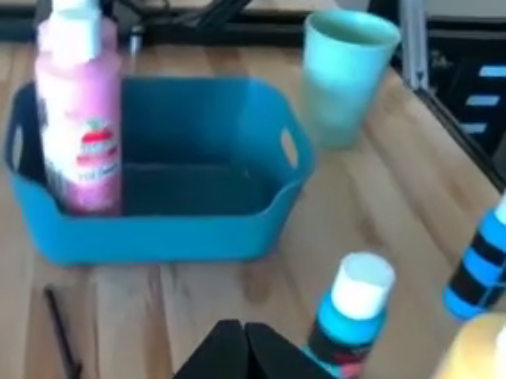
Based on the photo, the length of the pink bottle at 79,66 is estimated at twelve centimetres.
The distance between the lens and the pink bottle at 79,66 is thirty-two centimetres.
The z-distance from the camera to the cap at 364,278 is twenty-eight centimetres.
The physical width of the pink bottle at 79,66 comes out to five centimetres.
